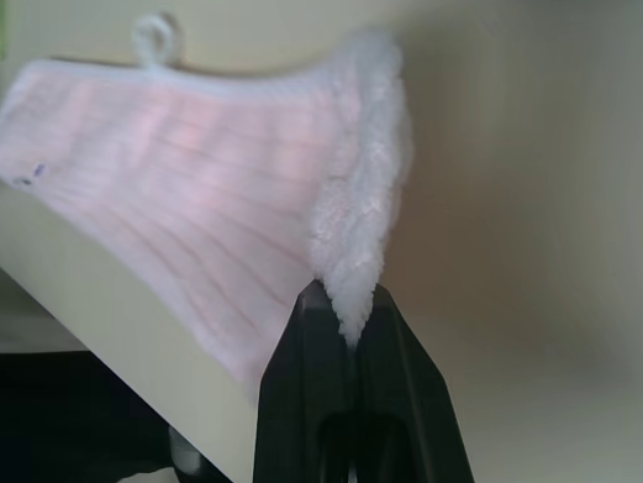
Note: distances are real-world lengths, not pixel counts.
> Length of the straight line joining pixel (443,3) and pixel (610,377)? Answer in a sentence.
A straight line from pixel (443,3) to pixel (610,377) would be 12.7 cm long.
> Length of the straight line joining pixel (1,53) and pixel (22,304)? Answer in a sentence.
A straight line from pixel (1,53) to pixel (22,304) would be 107.9 cm long.
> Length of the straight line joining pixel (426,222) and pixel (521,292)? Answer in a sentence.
A straight line from pixel (426,222) to pixel (521,292) would be 4.0 cm long.
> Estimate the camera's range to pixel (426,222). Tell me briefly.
The image puts pixel (426,222) at a depth of 17.8 cm.
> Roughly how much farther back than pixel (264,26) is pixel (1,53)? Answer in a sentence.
The distance from the camera to pixel (1,53) exceeds that to pixel (264,26) by 23.3 cm.
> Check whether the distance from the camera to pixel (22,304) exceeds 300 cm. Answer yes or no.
no
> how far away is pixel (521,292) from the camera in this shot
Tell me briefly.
In camera coordinates, pixel (521,292) has a depth of 15.8 cm.
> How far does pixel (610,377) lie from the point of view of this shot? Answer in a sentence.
Relative to the camera, pixel (610,377) sits at a depth of 14.4 cm.
